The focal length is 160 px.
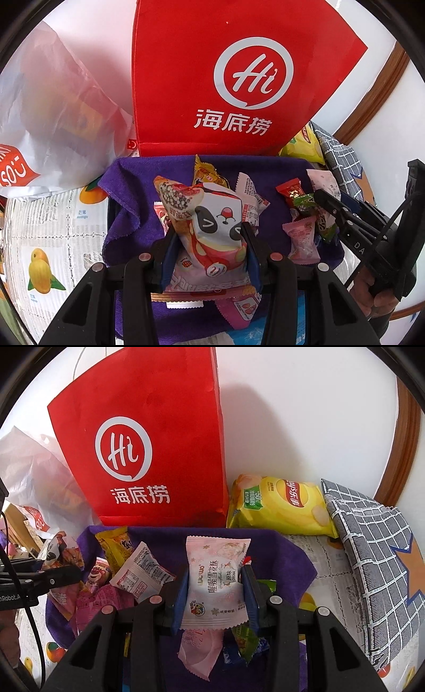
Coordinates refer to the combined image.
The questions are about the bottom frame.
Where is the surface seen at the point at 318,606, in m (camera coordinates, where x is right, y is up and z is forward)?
(0.129, -0.100, 0.159)

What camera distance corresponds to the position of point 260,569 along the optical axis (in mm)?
191

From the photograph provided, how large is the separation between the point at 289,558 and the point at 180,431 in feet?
0.600

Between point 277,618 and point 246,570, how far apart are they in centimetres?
4.4

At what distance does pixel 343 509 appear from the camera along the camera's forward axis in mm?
196

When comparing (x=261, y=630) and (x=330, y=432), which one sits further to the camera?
(x=330, y=432)

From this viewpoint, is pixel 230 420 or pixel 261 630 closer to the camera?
pixel 261 630

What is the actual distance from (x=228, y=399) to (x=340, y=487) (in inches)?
11.34

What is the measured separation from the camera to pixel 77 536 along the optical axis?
246 mm

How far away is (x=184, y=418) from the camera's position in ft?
0.395

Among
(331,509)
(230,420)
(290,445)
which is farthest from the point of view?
(290,445)

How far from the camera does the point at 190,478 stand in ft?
0.555

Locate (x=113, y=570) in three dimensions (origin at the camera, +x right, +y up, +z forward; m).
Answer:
(-0.133, -0.056, 0.175)

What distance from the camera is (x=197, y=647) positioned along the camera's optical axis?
0.393 ft

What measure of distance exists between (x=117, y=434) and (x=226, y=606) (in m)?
0.191

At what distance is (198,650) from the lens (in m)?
0.118

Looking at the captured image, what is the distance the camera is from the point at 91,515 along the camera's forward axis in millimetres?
253
